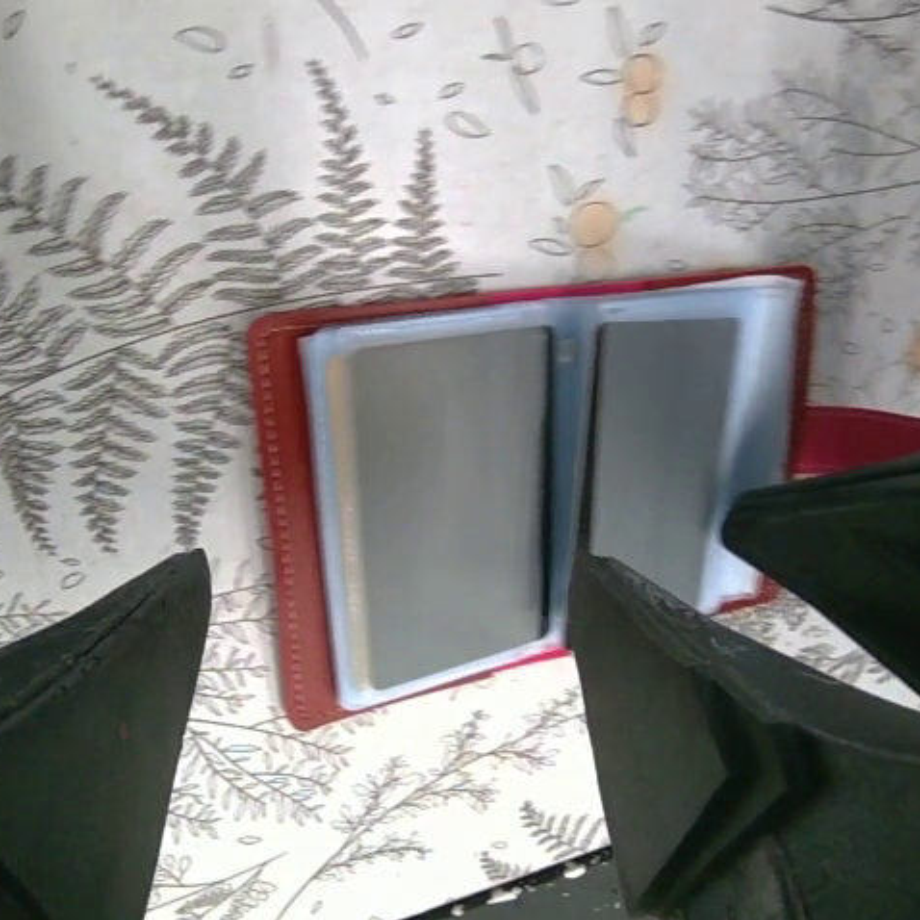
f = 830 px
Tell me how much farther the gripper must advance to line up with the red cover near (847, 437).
3.2 inches

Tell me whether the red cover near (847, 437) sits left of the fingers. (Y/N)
N

